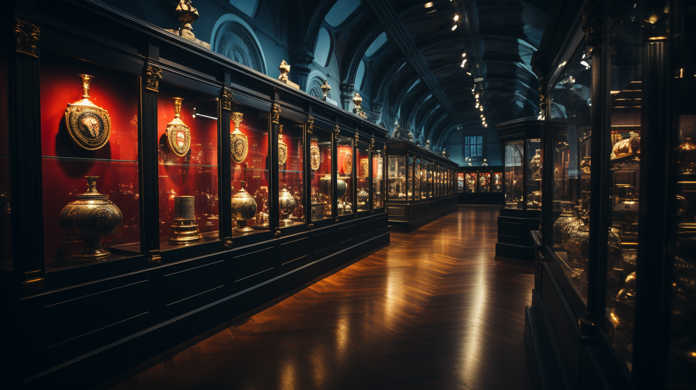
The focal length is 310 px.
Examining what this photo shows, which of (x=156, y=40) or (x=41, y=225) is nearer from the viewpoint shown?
(x=41, y=225)

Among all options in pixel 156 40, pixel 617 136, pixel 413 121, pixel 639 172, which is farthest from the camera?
pixel 413 121

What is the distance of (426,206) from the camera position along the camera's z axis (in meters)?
11.5

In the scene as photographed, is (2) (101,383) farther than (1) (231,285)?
No

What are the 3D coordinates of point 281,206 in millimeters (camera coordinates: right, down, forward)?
(-919, 155, 4262)

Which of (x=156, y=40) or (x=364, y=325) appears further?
(x=364, y=325)

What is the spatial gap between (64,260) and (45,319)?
498mm

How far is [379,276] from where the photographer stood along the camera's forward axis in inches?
189

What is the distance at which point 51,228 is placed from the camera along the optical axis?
233 cm

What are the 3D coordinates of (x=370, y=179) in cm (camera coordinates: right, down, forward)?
(49, -33, 663)

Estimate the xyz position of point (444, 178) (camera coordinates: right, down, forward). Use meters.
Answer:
(4.67, -0.82, 15.00)

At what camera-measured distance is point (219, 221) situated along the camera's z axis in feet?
10.7

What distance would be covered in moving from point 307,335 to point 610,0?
9.94 ft

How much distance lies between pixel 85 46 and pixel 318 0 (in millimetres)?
5314

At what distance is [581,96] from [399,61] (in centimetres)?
1014

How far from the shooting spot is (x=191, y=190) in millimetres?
3291

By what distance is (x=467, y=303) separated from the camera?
3.67 meters

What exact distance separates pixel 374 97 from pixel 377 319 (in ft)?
30.5

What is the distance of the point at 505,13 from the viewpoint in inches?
357

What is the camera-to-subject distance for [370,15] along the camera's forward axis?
27.4 ft

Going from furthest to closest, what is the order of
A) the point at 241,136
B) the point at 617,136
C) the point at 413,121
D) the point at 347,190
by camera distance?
the point at 413,121 → the point at 347,190 → the point at 241,136 → the point at 617,136

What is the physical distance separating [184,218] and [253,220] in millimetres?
1086

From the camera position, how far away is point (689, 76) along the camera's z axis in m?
0.85
